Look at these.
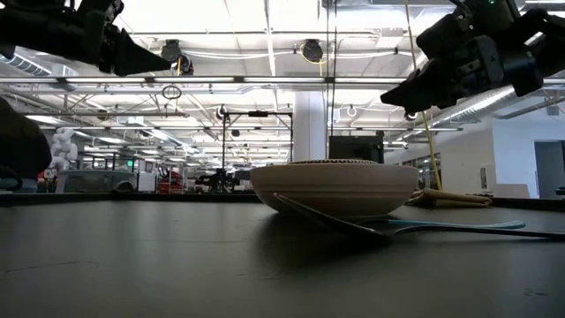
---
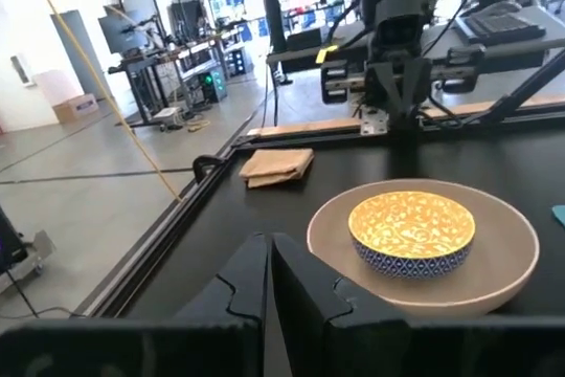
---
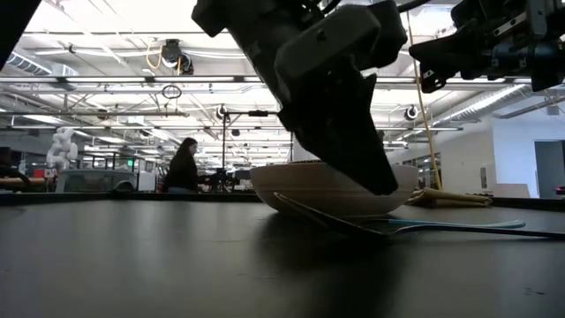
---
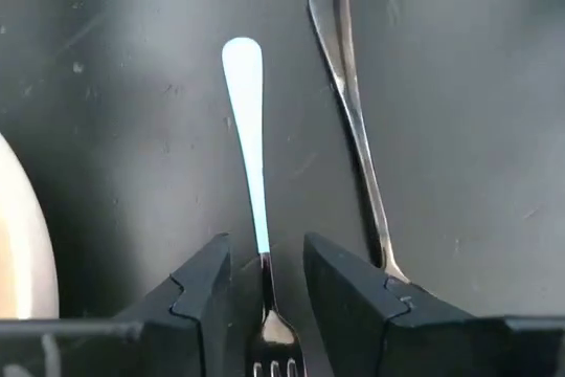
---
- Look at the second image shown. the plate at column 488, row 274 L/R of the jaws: right
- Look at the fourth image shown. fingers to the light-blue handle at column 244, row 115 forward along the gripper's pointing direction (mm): 48
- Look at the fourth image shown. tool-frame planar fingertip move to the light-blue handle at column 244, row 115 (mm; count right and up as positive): -8, 37
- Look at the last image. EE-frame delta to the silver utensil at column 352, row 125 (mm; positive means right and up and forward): 37, 33, 44
